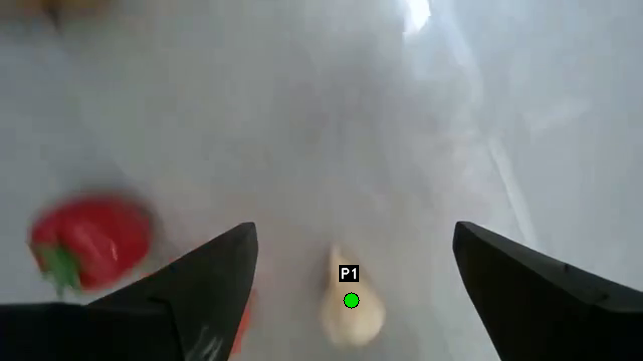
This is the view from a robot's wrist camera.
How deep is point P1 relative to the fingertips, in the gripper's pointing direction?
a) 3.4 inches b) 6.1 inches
a
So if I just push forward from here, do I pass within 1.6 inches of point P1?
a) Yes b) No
b
